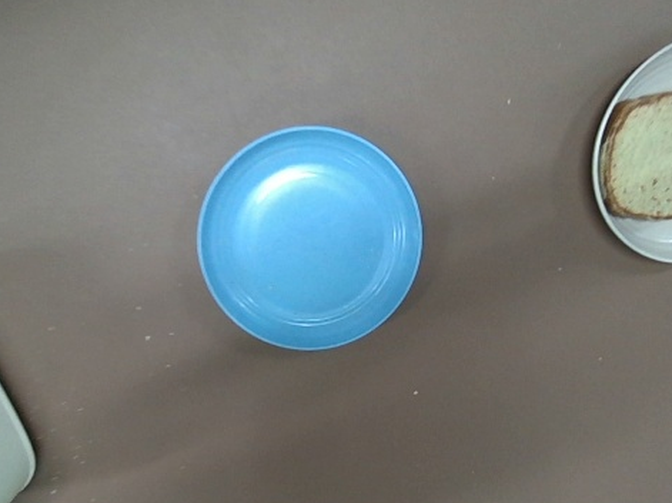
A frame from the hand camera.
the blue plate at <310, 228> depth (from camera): 50.3 cm
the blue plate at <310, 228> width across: 19.9 cm
